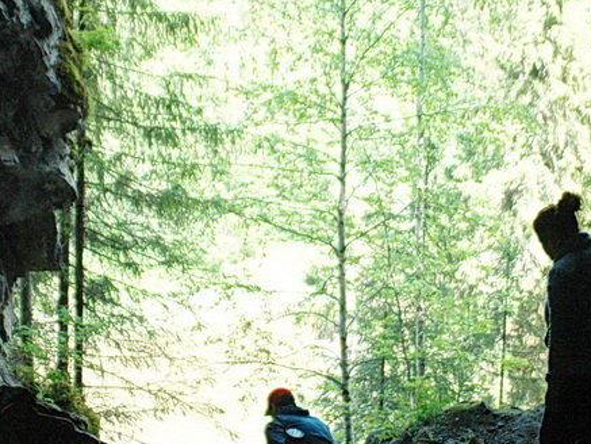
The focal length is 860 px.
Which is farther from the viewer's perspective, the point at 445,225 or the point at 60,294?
the point at 445,225

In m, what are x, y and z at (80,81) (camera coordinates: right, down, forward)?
(-3.18, -2.08, 12.80)

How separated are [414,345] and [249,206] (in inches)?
218

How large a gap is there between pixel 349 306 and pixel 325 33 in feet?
22.6

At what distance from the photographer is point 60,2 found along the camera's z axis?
510 inches

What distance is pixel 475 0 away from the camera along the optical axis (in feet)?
63.3

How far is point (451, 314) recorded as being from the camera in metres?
16.2

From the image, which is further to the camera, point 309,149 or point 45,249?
point 309,149

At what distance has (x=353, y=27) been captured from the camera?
1556 cm

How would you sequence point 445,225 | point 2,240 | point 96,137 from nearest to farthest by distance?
point 2,240 < point 96,137 < point 445,225

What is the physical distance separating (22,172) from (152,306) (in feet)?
18.6

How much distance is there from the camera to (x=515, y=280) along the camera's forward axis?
68.9 ft

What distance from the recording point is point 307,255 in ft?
63.8

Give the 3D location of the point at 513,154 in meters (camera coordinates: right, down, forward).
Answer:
(5.38, -1.66, 21.04)

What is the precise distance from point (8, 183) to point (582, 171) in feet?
44.2

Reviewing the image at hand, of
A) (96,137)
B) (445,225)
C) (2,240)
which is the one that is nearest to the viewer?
(2,240)

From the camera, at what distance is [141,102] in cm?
1496

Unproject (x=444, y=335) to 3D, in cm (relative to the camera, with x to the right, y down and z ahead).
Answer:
(309, 235, 1778)

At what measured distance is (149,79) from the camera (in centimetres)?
1527

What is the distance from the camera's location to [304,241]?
1553 cm

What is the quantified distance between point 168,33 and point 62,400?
21.2 ft

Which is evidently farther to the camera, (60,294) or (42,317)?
(42,317)

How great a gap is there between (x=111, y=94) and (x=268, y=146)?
9.44 ft
